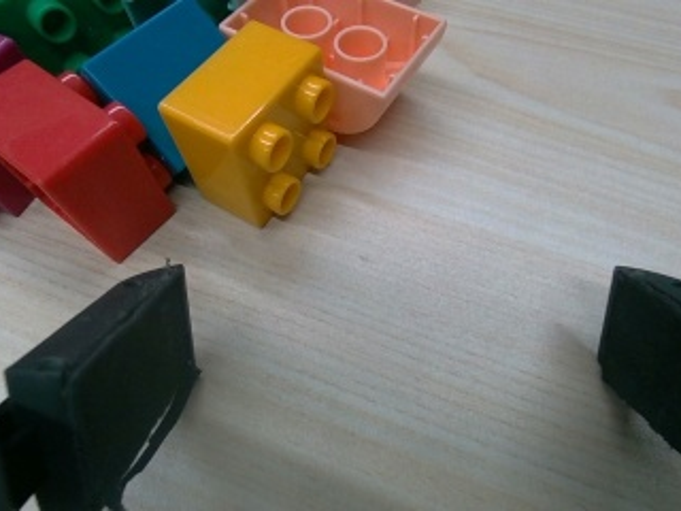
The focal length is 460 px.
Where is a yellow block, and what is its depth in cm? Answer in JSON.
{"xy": [250, 118], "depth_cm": 8.9}
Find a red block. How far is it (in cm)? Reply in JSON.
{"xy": [64, 156], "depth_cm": 8.6}
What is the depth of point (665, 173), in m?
0.122
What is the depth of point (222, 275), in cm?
10.9
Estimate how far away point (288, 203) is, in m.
0.111
